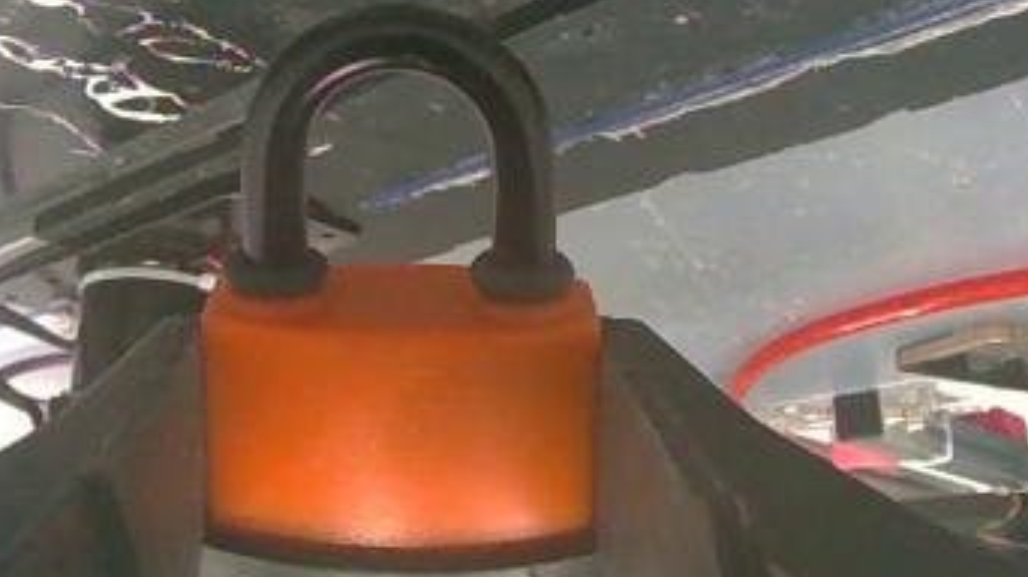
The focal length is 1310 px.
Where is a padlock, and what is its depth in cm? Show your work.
Position in the image: (398, 425)
Endpoints: (203, 341), (599, 346)
Apparent span = sqrt((599 - 203)^2 + (346 - 341)^2) = 396 px
Actual span: about 4.2 cm
Depth = focal length * actual span / apparent span = 1310 * 4.2 / 396 = 13.9 cm
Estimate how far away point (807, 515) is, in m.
0.087
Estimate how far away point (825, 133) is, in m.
0.440
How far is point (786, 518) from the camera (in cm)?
8.6
